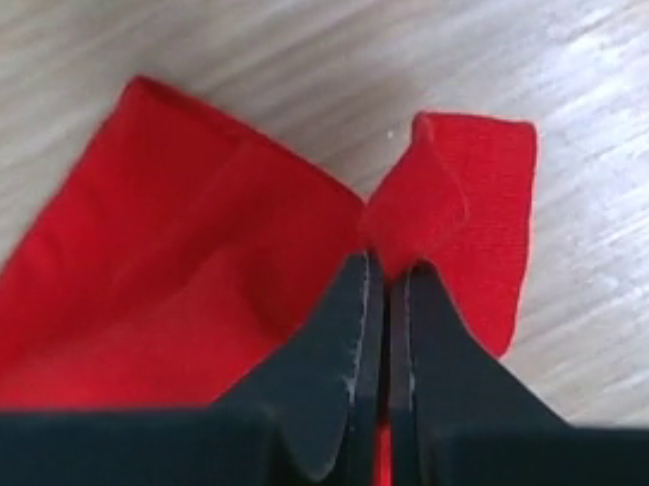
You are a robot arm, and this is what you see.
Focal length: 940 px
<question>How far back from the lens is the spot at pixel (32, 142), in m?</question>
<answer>0.222</answer>
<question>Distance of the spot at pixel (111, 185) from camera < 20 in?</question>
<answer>Yes</answer>
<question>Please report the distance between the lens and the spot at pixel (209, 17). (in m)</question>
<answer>0.215</answer>
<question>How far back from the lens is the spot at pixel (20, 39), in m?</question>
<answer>0.216</answer>
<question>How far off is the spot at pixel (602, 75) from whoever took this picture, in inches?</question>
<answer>8.5</answer>
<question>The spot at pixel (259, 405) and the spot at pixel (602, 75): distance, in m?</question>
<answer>0.157</answer>
